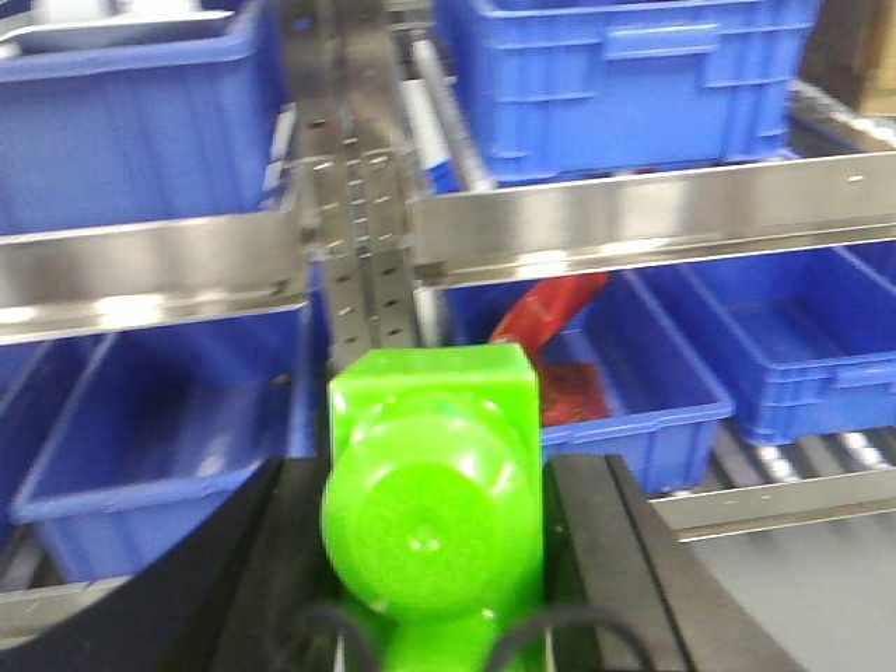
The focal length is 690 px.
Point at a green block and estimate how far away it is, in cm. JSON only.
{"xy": [431, 422], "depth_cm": 9.8}
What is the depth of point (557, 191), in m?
0.66
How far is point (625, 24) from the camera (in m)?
0.64
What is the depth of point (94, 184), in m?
0.64
